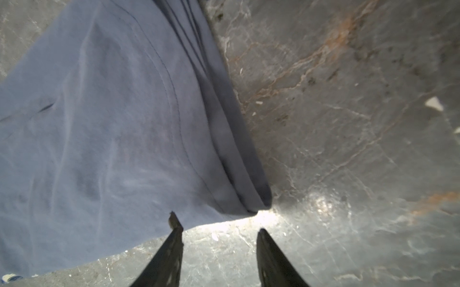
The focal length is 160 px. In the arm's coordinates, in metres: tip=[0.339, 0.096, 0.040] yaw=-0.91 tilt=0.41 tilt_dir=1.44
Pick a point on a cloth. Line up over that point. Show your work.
Cloth: at (127, 144)
Where the gripper would land: (227, 216)
Gap right in the image ≈ -0.075 m
Gap up in the image ≈ 0.044 m
Image right, in the arm's axes = (cos(yaw), sin(yaw)) = (cos(-0.91), sin(-0.91)) = (0.614, -0.790)
Image up, in the arm's axes = (-sin(yaw), cos(yaw)) = (0.790, 0.614)
Move = gap right × image right + gap up × image up = -0.075 × (0.614, -0.790) + 0.044 × (0.790, 0.614) = (-0.011, 0.086) m
New position = tip + move = (0.339, 0.096) + (-0.011, 0.086) = (0.328, 0.182) m
Length of the move = √((-0.011)² + 0.086²) = 0.087 m
Lined up already (within 0.02 m)? 0.087 ≥ 0.02, so no
